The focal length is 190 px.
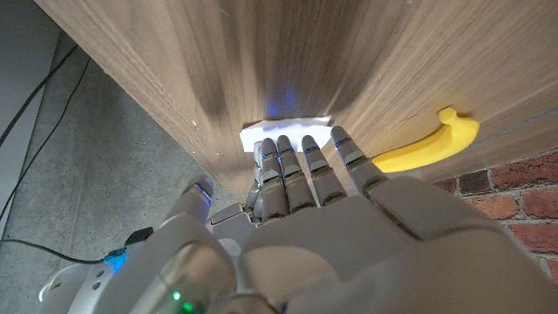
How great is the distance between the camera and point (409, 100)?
8.00 inches

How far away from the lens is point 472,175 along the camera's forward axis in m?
0.566

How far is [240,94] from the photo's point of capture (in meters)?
0.170

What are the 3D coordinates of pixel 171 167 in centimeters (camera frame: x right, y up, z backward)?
(-48.9, -2.4, -92.0)

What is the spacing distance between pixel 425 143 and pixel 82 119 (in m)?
1.387

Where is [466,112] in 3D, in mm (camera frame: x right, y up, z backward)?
(232, 56, -235)

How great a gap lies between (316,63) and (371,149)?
0.746 feet

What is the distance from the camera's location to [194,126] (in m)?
0.212

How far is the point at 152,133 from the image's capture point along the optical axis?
964 mm

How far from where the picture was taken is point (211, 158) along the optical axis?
0.987 ft

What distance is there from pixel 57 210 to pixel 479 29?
144.5 cm

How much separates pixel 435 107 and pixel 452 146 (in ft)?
0.223

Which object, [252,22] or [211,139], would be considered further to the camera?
[211,139]

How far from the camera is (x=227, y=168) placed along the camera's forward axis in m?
0.355

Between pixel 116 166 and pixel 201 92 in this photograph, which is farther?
pixel 116 166

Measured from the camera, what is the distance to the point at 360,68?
0.510 feet

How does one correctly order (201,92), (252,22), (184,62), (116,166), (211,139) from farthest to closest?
(116,166) > (211,139) > (201,92) > (184,62) > (252,22)

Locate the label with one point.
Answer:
(288, 131)
